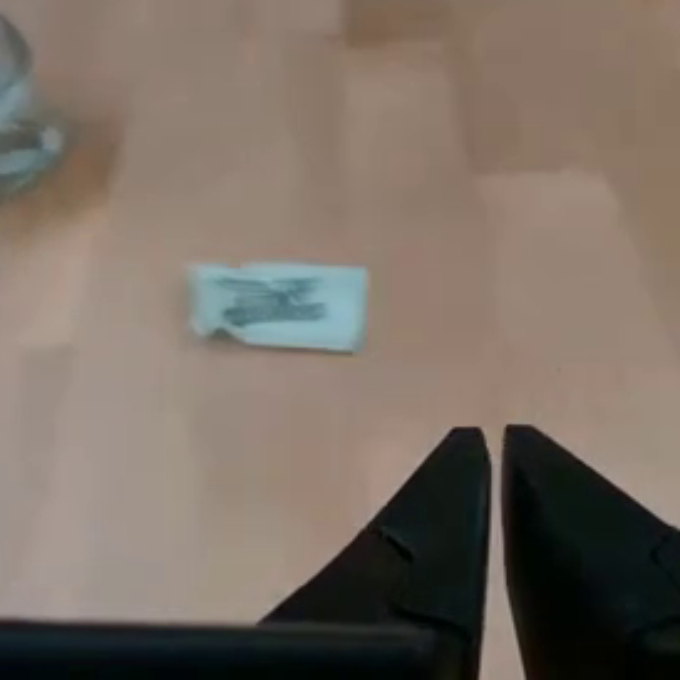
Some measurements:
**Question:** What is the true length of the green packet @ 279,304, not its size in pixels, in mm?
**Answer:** 56 millimeters

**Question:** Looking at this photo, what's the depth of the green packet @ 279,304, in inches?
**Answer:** 10.3 inches

